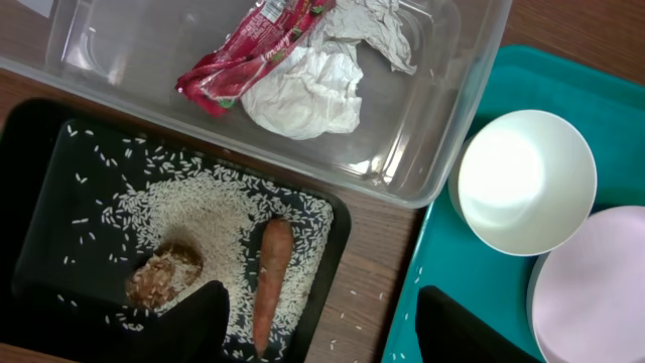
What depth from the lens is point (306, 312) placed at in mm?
302

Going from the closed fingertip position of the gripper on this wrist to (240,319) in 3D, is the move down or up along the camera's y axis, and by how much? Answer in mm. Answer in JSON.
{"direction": "down", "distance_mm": 92}

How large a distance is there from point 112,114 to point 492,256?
0.37m

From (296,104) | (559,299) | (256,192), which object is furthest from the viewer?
(559,299)

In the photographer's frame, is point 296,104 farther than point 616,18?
No

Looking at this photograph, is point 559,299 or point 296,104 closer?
point 296,104

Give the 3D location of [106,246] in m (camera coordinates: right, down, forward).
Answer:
(-0.192, 0.056, 0.286)

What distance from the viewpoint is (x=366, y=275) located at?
31.0cm

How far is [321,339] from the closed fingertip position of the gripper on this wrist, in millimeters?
244

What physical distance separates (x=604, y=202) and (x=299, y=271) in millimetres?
308

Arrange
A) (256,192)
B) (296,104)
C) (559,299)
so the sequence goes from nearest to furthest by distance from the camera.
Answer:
(296,104) < (256,192) < (559,299)

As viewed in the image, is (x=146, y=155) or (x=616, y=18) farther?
(x=616, y=18)

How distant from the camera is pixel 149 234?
0.29m

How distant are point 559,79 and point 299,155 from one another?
0.26 meters

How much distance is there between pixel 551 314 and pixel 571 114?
0.646ft

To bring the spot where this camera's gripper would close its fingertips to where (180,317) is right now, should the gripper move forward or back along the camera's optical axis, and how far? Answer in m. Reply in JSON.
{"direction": "back", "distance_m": 0.026}

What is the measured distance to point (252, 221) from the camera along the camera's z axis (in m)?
0.29

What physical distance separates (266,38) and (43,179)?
0.23 m

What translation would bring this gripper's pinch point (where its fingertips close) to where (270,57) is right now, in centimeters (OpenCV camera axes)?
(-3.9, -12.6, 14.7)

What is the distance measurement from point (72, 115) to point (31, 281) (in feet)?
0.49

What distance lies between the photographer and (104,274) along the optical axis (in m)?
0.29

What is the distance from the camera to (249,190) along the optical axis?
0.962ft

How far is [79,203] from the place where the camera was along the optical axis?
282 mm

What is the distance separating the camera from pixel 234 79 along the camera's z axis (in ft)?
0.84

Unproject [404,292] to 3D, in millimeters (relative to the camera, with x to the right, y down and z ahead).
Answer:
(74, 102, 302)

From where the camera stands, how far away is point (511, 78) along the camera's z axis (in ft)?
1.01

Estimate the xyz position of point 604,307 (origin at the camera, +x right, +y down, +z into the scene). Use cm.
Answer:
(28.2, 12.6, 32.7)
